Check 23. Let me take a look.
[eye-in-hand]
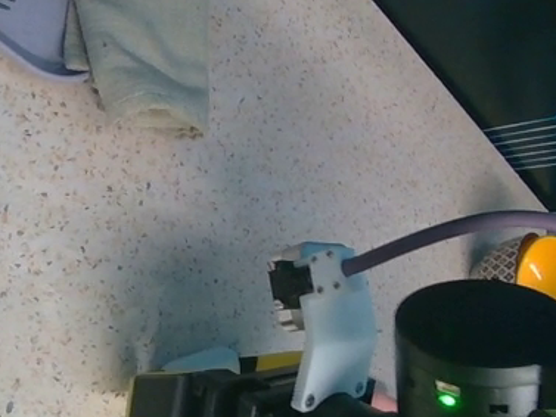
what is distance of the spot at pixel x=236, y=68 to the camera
Estimated at 400 millimetres.
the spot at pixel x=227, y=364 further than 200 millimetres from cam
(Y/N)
Y
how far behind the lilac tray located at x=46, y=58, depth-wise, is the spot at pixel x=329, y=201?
By about 186 millimetres.
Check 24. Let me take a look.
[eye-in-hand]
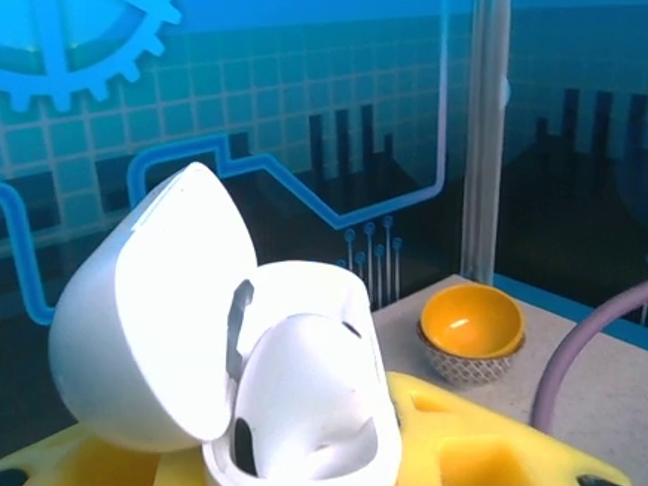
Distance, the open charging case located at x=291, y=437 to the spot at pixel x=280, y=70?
I'd say 622 millimetres.
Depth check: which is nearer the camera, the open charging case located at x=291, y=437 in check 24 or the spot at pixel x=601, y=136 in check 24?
Pretty sure it's the open charging case located at x=291, y=437 in check 24.
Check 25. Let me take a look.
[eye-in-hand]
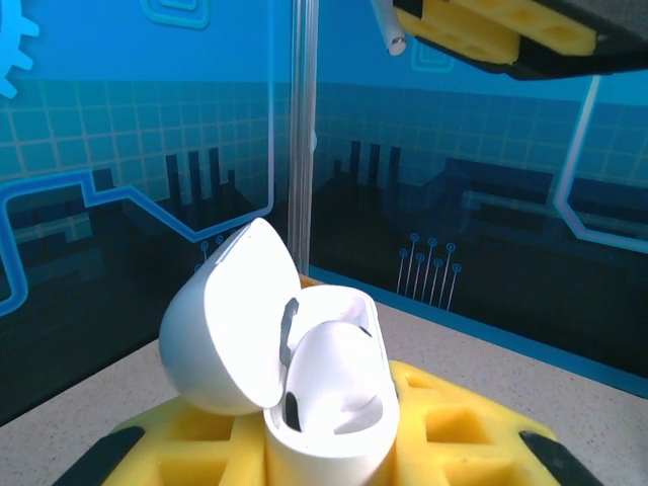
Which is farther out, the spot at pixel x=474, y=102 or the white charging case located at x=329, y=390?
The more distant is the spot at pixel x=474, y=102.
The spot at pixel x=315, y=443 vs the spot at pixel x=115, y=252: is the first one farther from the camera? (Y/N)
N
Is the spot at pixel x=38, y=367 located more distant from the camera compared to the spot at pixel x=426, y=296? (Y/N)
N
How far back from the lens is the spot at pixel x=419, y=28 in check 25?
The camera is 136 millimetres from the spot at pixel x=419, y=28 in check 25.
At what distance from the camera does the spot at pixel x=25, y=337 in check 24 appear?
Its depth is about 537 millimetres.
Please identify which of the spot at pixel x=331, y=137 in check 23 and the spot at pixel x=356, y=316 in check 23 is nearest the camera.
It looks like the spot at pixel x=356, y=316 in check 23 is nearer.
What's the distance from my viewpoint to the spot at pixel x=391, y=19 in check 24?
Somewhere near 730 millimetres.
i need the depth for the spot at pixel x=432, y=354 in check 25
653 millimetres, roughly.
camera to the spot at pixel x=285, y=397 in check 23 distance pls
About 259 millimetres from the camera.
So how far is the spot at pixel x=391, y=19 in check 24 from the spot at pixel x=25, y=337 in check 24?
It's about 561 millimetres.
